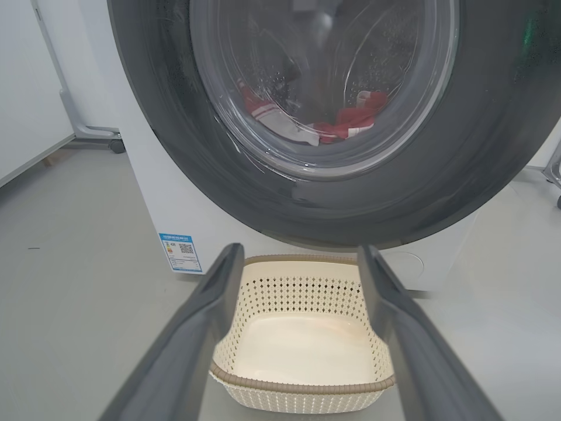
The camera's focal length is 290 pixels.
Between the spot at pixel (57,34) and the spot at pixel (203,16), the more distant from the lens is the spot at pixel (57,34).
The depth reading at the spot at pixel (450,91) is 13 inches.
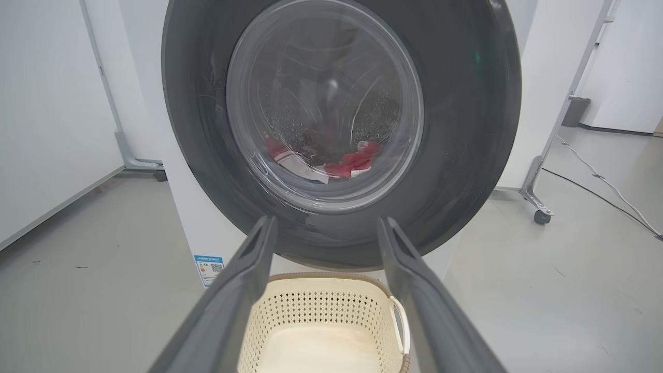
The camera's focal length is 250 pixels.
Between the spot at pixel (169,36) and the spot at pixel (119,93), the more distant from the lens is the spot at pixel (119,93).
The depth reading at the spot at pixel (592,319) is 25 inches.
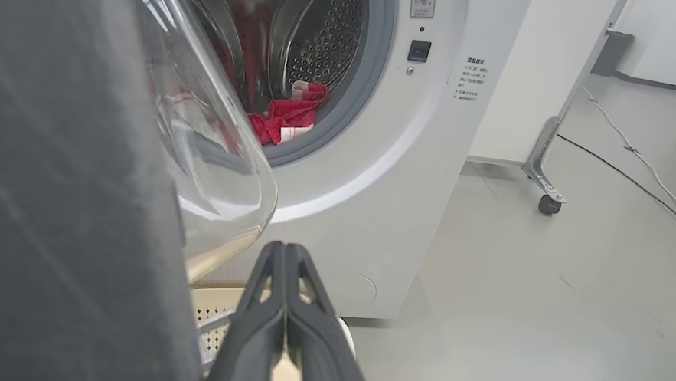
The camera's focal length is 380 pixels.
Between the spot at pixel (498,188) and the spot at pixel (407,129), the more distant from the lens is the spot at pixel (498,188).
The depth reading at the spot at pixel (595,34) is 41 inches.
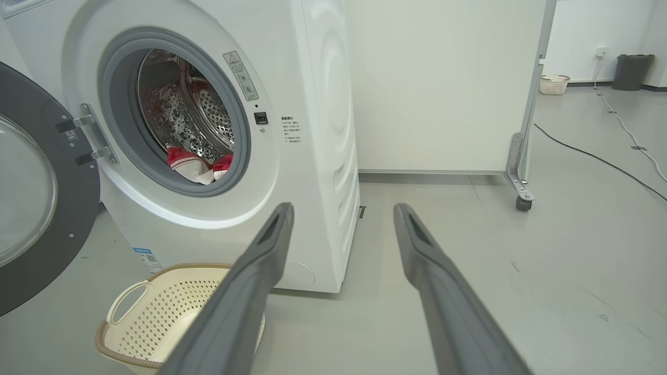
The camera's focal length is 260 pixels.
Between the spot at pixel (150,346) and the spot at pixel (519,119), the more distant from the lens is the spot at pixel (519,119).
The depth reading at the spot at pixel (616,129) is 58 inches.
